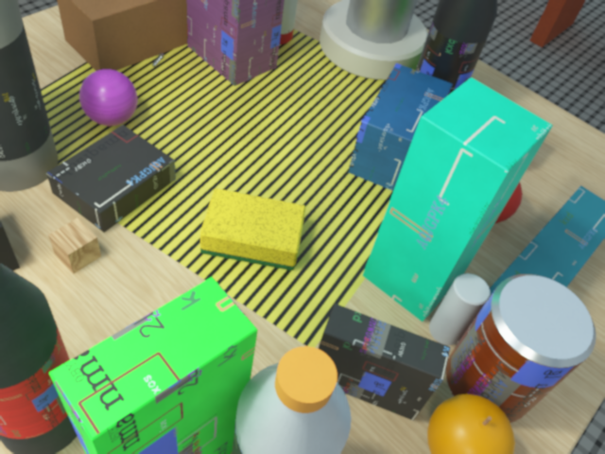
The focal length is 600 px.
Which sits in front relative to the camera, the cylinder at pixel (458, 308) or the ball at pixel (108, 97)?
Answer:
The cylinder
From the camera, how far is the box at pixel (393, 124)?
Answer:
0.58 m
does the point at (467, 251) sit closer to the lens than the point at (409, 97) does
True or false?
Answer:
True
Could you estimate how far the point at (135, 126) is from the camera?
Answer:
0.63 m
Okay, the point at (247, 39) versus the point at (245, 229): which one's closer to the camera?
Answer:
The point at (245, 229)
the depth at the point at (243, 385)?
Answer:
0.35 m
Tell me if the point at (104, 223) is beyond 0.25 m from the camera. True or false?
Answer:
True
